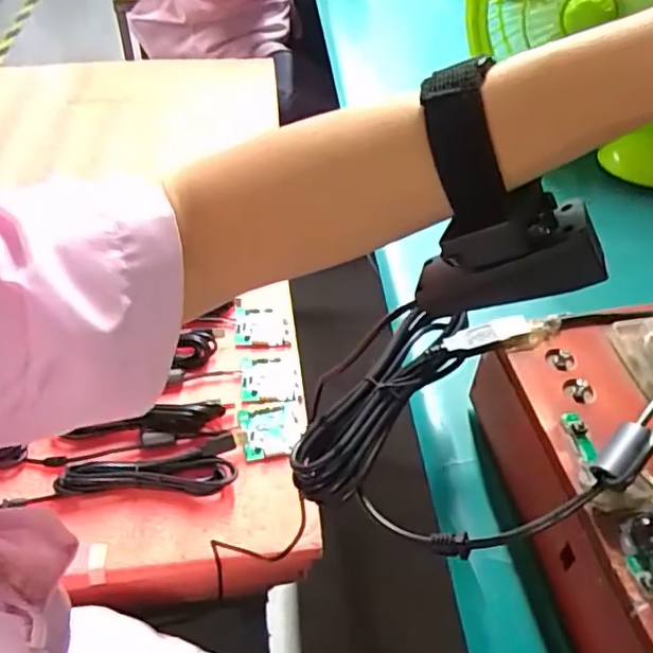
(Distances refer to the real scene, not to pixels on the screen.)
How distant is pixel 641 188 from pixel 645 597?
463 millimetres

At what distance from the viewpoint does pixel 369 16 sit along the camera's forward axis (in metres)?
1.089

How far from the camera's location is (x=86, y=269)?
0.239 meters

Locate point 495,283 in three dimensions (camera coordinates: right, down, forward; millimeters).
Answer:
(65, -17, 242)

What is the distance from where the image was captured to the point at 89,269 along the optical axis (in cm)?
24.0

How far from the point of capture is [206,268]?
0.277 meters

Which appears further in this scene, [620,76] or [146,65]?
[146,65]

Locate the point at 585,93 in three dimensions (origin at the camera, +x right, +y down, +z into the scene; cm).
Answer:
(8.6, -7.7, 20.6)

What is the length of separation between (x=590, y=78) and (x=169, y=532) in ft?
1.528

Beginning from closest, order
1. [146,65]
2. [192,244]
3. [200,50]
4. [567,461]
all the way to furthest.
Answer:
[192,244] → [567,461] → [146,65] → [200,50]

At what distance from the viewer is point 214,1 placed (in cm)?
118.5

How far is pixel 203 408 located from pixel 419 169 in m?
0.391

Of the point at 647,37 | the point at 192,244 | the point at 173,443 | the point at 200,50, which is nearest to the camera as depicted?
the point at 647,37

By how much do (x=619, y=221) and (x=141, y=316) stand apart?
0.522 metres

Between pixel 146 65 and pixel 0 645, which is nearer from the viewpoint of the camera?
pixel 0 645

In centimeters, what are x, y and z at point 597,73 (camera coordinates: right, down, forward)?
(8.7, -8.2, 20.2)

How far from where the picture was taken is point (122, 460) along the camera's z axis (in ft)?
1.847

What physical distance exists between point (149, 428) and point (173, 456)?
0.120 feet

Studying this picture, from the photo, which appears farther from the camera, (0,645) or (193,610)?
(193,610)

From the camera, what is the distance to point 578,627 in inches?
12.43

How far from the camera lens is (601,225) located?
0.616 metres

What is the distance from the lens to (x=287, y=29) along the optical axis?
1286 millimetres

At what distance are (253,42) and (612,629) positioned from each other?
49.00 inches
